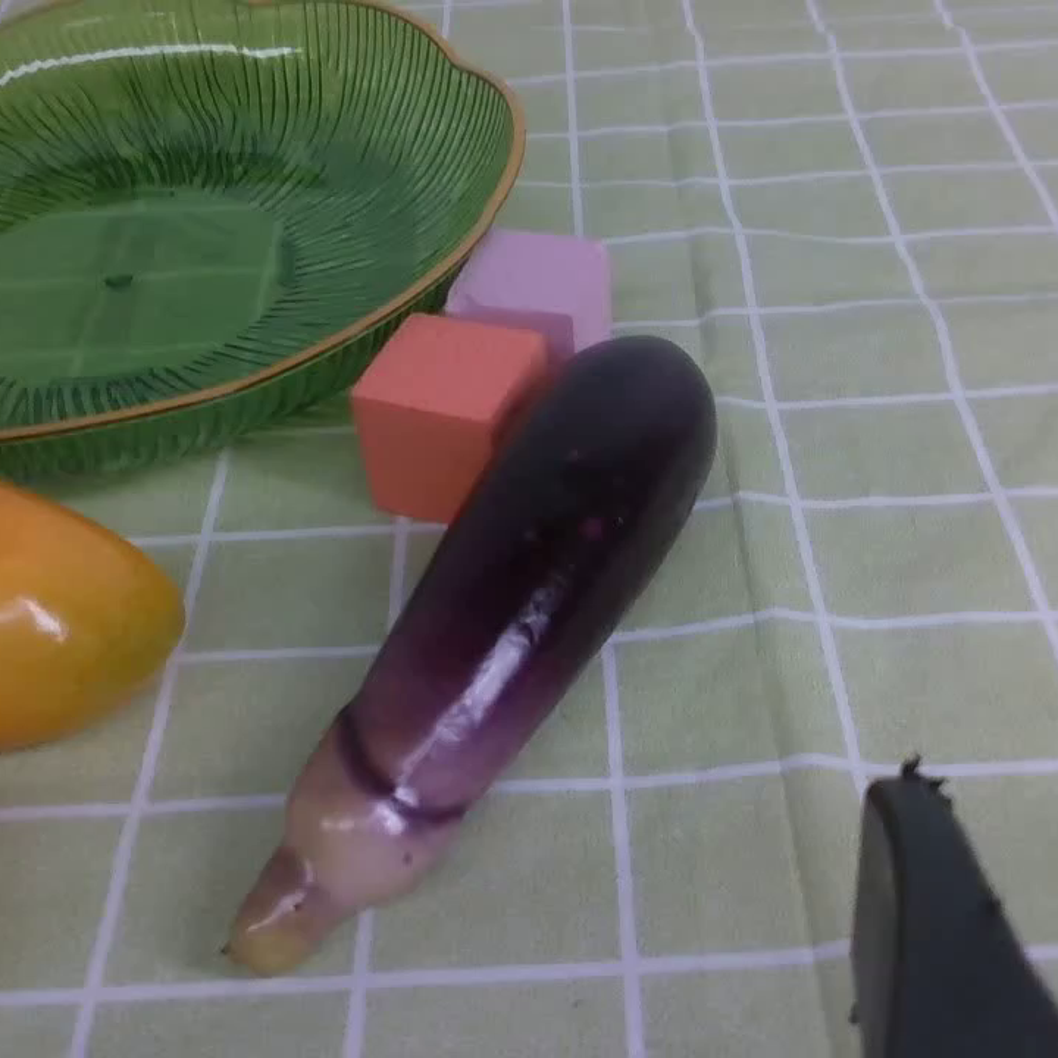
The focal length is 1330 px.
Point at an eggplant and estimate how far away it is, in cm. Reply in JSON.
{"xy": [523, 604], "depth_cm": 25.7}
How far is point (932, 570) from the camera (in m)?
0.302
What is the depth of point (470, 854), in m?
0.255
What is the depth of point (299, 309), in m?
0.394
